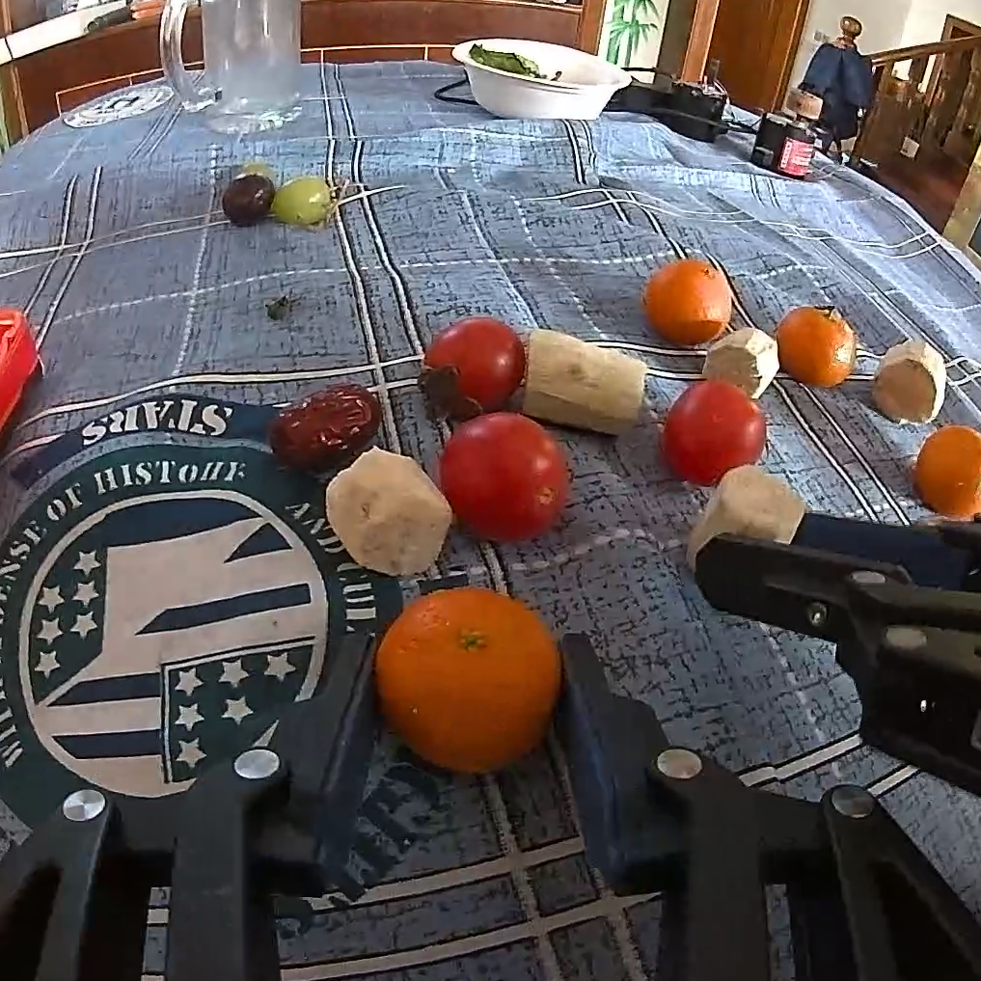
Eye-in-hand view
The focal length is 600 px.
Estimate the camera's range to the pale banana chunk. 133 millimetres
The mandarin located at (467, 680) and the pale banana chunk located at (752, 501): distance? 84 millimetres
What's the depth to the mandarin? 97 millimetres
How wide is the mandarin, so I know how far to open the claw? 34 millimetres
